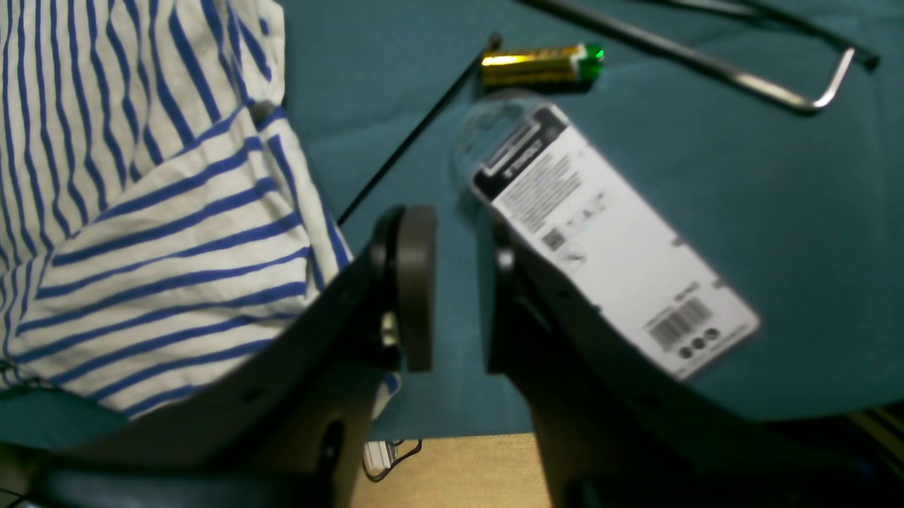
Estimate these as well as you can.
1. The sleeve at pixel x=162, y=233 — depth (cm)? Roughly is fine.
about 20 centimeters
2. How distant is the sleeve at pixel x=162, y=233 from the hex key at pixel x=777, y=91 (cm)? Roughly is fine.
about 29 centimeters
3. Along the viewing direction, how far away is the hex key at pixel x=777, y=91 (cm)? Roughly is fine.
about 16 centimeters
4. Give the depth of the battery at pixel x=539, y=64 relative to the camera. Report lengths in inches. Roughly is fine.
about 6 inches
